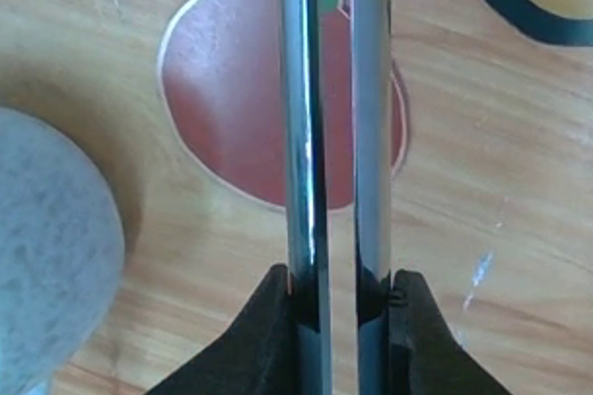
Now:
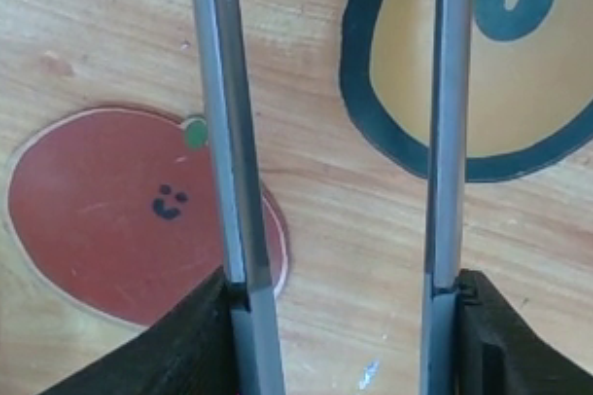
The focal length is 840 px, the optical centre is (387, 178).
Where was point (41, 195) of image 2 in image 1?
[190, 63]
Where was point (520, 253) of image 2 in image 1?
out of view
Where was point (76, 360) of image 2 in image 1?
[209, 242]
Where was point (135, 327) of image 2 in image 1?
[263, 207]
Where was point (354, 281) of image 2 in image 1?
[470, 159]
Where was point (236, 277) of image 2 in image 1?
on the gripper
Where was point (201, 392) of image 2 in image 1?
on the gripper
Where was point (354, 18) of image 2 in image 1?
out of view
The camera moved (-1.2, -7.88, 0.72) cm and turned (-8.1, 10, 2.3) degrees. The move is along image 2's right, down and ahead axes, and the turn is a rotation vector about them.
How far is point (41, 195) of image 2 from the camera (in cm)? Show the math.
Same point in image 1: (190, 63)
Lens distortion: small
Without the rotation = (190, 63) rotated by (8.1, -10, -2.3) degrees = (10, -60)
Parallax in y = -60 - 195 = -255 px
Pixels from centre = -60 - 178 = -238 px
Depth = (focal length * move down - pixels from centre * move ahead) / parallax = (840 * (-7.88) - (-238) * 0.72) / (-255) = (-6619.2 - (-171.36)) / (-255) = -6447.84 / (-255) = 25.3 cm
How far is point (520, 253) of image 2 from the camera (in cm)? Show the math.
Same point in image 1: out of view, so can't triangulate
Depth ≈ 26.3 cm
